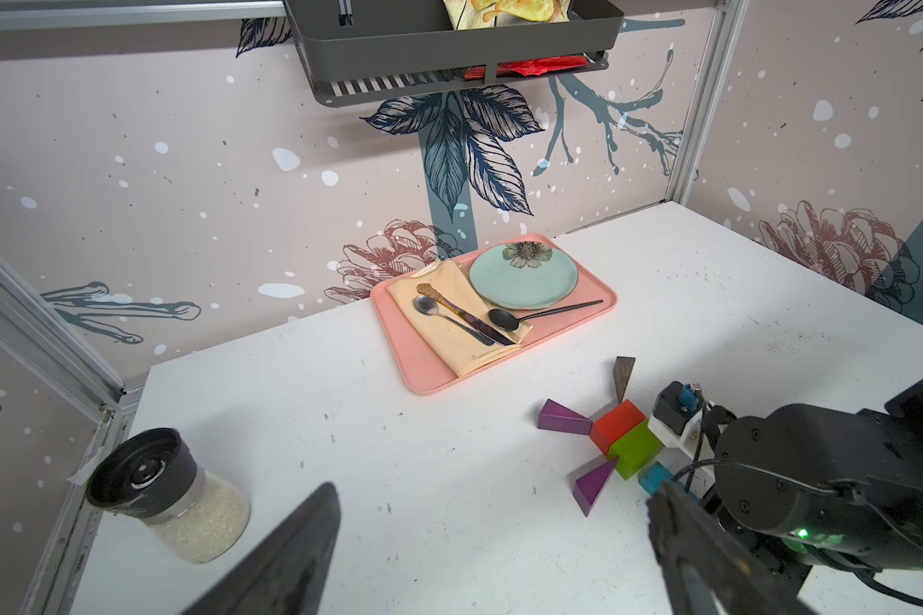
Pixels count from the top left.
How far apart sideways are the gripper tips and the red block near 620,424, and in what direction? A rough figure will do. Reply in plain English.
The lateral move that lines the hand up with the red block near 620,424 is 6in right.

how far do I still have to push forward to be even with the red block near 620,424
A rough figure will do. Reply in plain English.
To be level with the red block near 620,424, the gripper must still advance 9in.

Quick one: fingertip distance to the brown wedge near 625,374? A rough figure will do. Reply in plain English.
Straight-line range from the fingertips to the brown wedge near 625,374: 16in.

